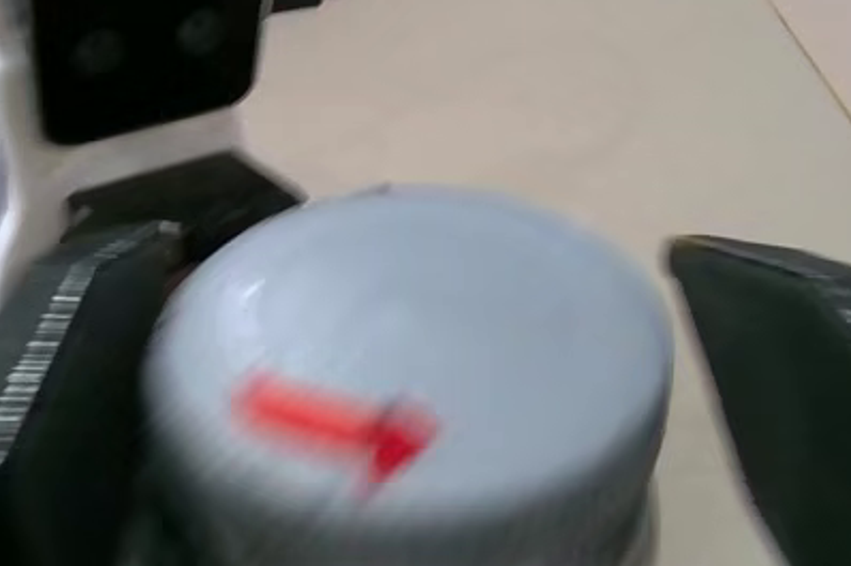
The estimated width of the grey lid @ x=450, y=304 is 4.7cm.
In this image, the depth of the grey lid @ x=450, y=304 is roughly 8.0cm.
